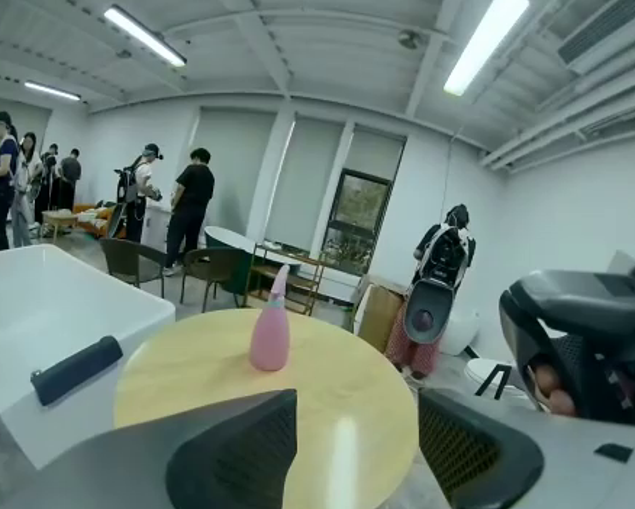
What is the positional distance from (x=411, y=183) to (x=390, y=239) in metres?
0.800

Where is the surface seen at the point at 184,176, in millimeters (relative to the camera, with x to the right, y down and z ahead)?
(-1457, -879, 2262)

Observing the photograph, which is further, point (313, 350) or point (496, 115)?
point (496, 115)

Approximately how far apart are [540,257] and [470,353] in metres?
1.348

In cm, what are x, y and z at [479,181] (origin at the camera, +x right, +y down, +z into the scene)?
(210.8, -105.2, 243.3)

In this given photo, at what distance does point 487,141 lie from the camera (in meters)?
2.188

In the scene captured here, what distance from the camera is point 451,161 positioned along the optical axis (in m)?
2.526

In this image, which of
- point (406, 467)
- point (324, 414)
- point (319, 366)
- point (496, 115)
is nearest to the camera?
point (406, 467)

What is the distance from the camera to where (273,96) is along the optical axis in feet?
9.547

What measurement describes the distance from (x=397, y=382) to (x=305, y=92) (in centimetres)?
327.5

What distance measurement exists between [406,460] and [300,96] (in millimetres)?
3452

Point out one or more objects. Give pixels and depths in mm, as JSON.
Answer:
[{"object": "bottle", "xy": [271, 334], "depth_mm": 387}]

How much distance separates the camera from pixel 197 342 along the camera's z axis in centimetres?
42.2

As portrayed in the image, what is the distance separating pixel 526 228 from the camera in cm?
172.6

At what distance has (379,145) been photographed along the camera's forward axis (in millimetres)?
2862

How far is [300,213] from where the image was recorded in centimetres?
309.6

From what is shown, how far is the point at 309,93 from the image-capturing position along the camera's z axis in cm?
260.1

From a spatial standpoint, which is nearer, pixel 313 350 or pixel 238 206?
pixel 313 350
